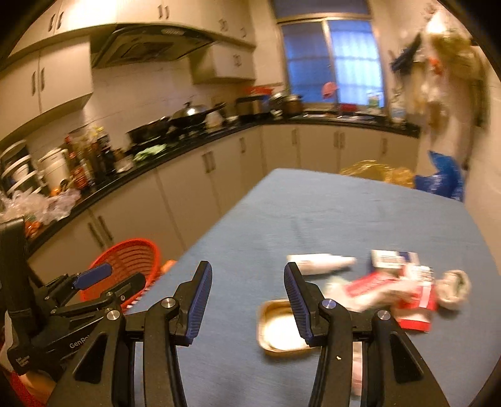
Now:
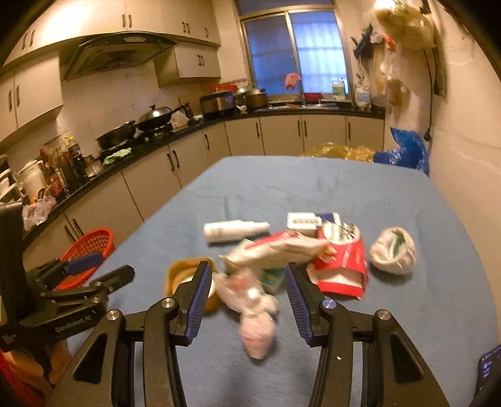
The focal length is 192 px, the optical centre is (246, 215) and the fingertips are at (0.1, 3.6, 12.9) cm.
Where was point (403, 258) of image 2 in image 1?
[462, 298]
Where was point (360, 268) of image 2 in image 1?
[432, 307]
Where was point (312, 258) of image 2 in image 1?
[399, 299]
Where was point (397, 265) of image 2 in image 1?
[456, 304]
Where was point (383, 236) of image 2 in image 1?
[447, 277]
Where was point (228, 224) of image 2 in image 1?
[317, 257]
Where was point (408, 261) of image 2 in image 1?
[463, 300]
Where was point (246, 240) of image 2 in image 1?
[335, 276]
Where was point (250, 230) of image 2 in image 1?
[338, 265]
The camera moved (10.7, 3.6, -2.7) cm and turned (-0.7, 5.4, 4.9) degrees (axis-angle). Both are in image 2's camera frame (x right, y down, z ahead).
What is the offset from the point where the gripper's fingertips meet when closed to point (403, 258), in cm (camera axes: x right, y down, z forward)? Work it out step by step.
In image 1: (462, 298)
Lens distortion: too large to triangulate
Estimated depth ≈ 16.6 cm
Right of the camera ≈ 18.5 cm
Down from the camera ≈ 5.1 cm
From the fingertips = (right, down, depth) - fingertips = (18.5, 5.1, 16.6) - (0.1, 3.6, 12.9) = (18.4, 1.5, 3.7) cm
Would the fingertips close on that exact spot? no
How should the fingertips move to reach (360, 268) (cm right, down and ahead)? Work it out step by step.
In image 1: (432, 307)
Lens distortion: too large to triangulate
Estimated depth ≈ 18.8 cm
Right of the camera ≈ 13.2 cm
Down from the camera ≈ 6.1 cm
From the fingertips = (right, down, depth) - fingertips = (13.2, 6.1, 18.8) - (0.1, 3.6, 12.9) = (13.1, 2.5, 5.9) cm
Would the fingertips close on that exact spot? no
